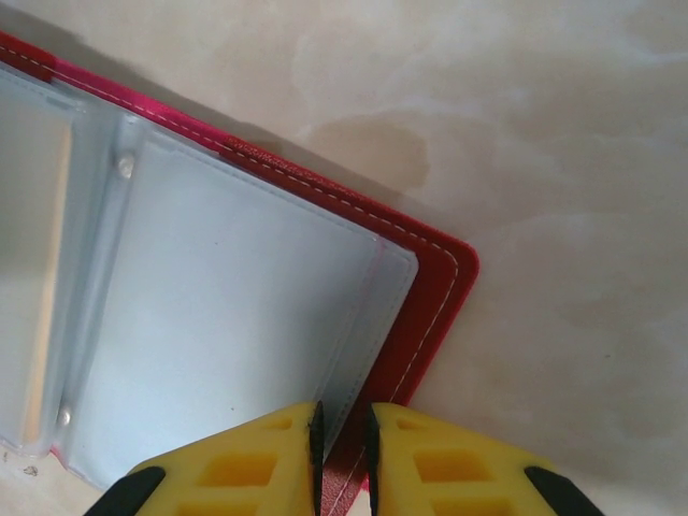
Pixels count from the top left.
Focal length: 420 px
Is the card holder at (435, 301) on the gripper's right or left side?
(A) right
(B) left
(A)
As seen by the hand camera, should the hand move up or down to line up on the card holder at (435, 301)?
(A) up
(B) down
(A)
Can you tell how far the card holder at (435, 301) is from the camera?
(A) 5.6 cm
(B) 3.7 cm
(C) 2.5 cm
(D) 8.5 cm
(D)
